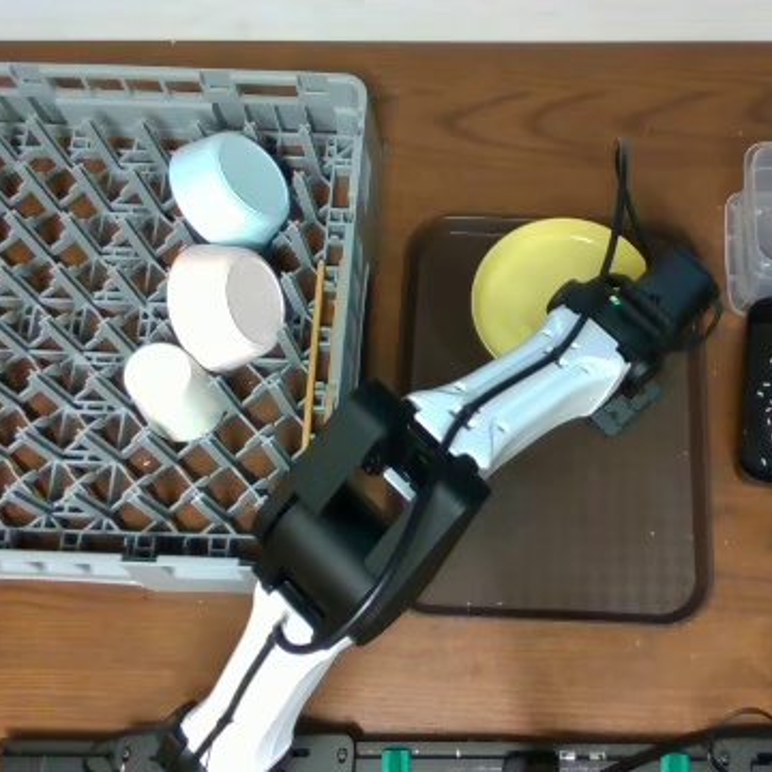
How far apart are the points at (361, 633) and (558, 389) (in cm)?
18.4
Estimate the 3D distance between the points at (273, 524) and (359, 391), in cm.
9.3
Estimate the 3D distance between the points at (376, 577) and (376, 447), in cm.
7.6
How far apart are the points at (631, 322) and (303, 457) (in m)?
0.252
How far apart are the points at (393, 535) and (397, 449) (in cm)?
5.3
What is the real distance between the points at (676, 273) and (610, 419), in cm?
16.3
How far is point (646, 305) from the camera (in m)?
0.720
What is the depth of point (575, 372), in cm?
60.5
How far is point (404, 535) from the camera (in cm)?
50.5
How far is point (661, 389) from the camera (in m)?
0.836
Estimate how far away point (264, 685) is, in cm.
59.8
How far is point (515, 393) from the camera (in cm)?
56.8
